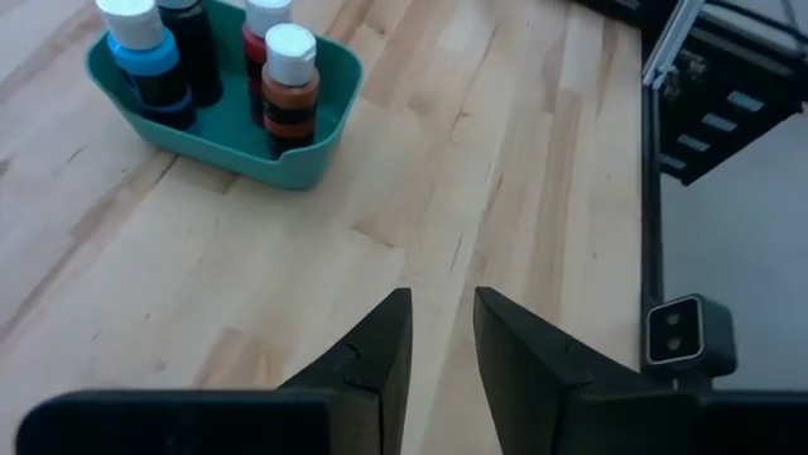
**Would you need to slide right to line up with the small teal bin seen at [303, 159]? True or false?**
false

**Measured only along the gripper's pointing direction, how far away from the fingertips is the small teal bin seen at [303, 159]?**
158 mm or so.

